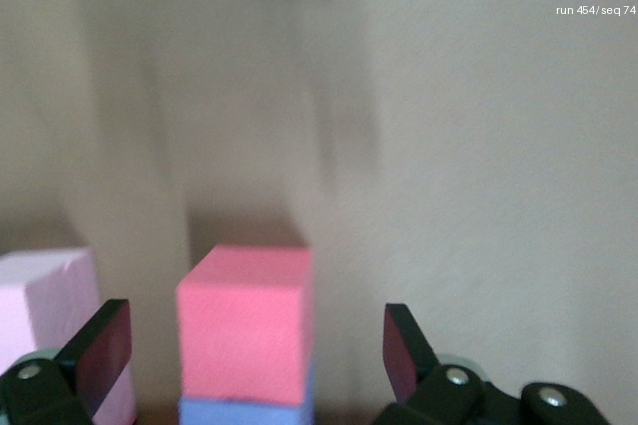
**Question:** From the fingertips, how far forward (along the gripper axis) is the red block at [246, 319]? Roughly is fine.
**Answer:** 2 cm.

